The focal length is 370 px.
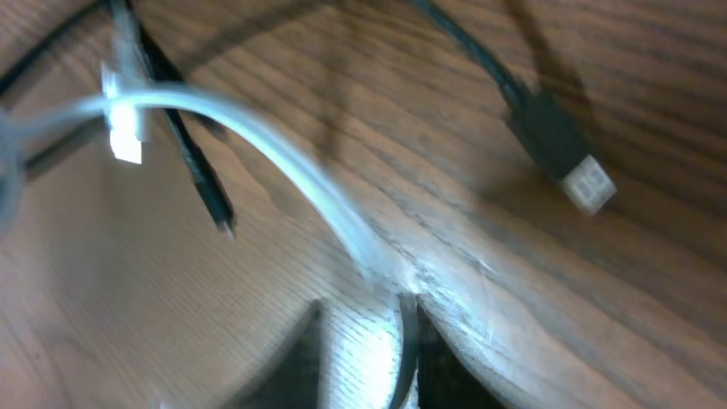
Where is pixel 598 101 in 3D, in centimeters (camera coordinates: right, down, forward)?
(7.6, -3.2, 11.7)

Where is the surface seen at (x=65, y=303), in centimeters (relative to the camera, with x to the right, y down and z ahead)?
(-23.5, 8.1, 29.1)

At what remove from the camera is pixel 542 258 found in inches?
5.00

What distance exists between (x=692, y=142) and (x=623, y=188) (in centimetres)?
2.1

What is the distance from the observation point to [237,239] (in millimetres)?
196

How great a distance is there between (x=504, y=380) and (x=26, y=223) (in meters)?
0.391

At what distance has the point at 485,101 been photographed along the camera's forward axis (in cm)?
13.3

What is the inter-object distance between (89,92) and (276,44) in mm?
172

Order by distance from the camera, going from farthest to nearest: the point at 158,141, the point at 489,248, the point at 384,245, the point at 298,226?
the point at 158,141, the point at 298,226, the point at 384,245, the point at 489,248

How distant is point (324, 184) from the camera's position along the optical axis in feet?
0.550

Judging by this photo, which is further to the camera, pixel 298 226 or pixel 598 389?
pixel 298 226

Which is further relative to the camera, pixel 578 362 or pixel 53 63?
pixel 53 63

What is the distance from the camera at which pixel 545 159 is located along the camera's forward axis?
0.124 m

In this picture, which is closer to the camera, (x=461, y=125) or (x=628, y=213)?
(x=628, y=213)

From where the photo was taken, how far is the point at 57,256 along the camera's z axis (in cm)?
29.3

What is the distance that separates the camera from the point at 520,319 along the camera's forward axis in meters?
0.131

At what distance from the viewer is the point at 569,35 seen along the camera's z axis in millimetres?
119

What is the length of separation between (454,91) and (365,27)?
0.160ft

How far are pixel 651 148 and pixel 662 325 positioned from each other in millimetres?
54

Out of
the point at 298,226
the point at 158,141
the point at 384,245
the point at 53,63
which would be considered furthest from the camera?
the point at 53,63

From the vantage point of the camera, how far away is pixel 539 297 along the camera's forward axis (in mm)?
128

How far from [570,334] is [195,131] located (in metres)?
0.202

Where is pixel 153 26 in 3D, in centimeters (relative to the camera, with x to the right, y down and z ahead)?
(-12.4, -10.6, 21.9)
